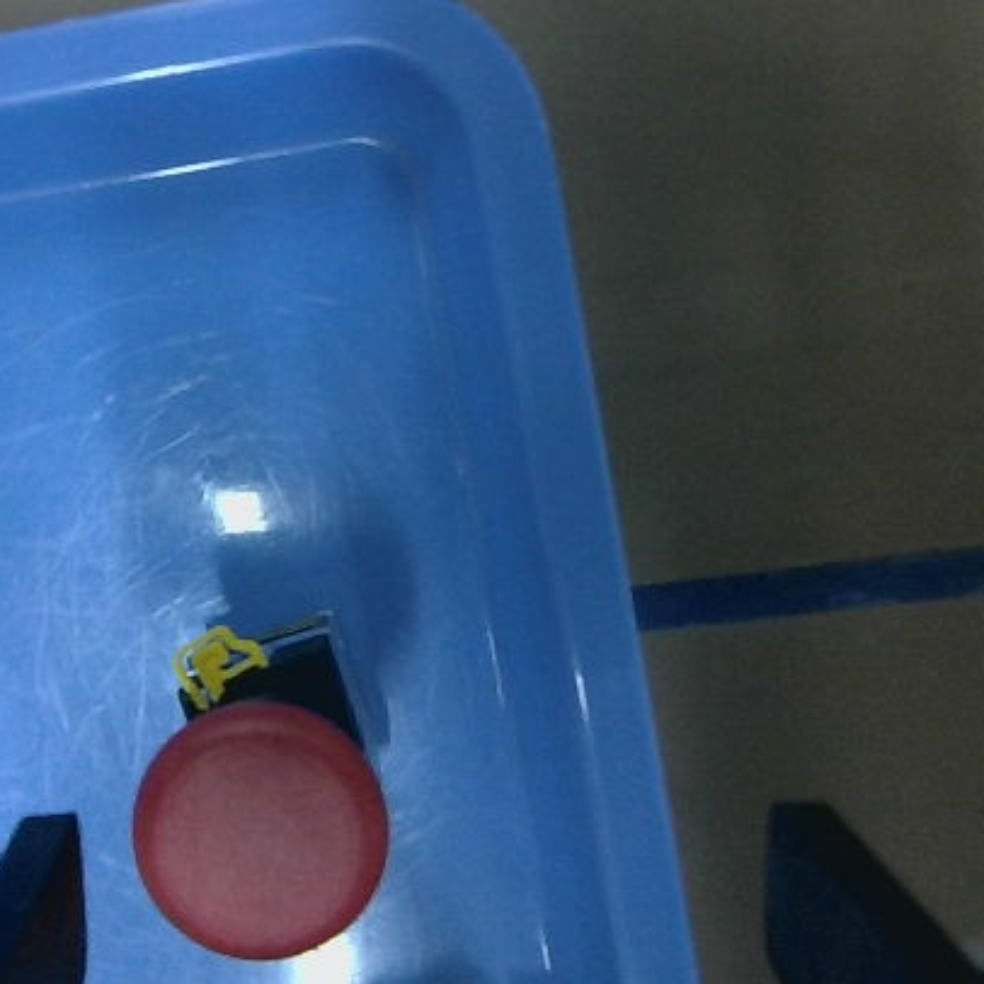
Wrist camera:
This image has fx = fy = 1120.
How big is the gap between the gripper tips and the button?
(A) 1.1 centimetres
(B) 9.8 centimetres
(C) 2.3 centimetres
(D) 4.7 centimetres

C

